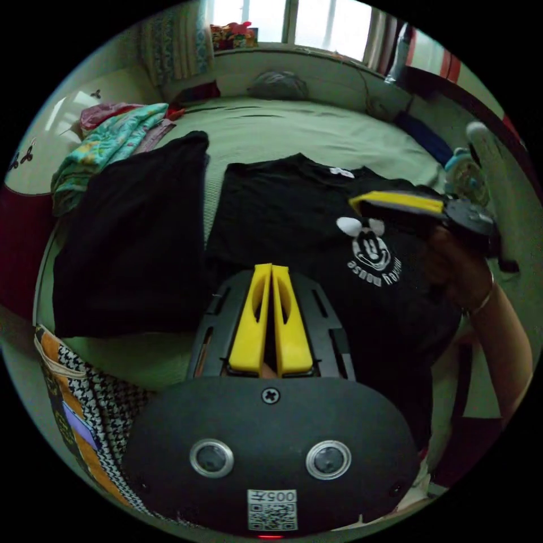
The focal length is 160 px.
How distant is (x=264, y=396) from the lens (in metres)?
0.05

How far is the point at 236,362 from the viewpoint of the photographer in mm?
63

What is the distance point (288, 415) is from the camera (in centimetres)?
4.2

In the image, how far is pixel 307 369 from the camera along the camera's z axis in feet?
0.20

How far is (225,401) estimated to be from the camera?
0.04 metres

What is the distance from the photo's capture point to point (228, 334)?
0.239 feet

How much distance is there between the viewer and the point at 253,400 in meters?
0.04
